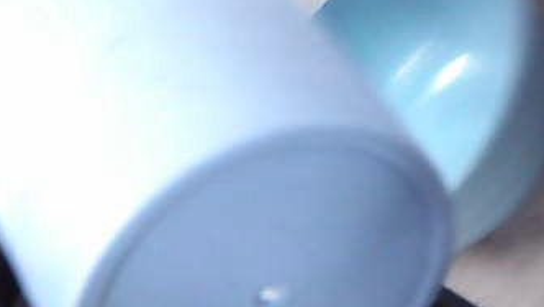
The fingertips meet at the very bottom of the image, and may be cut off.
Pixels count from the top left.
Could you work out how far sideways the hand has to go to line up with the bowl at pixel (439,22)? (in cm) right by 10
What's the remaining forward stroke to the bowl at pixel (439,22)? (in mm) 179
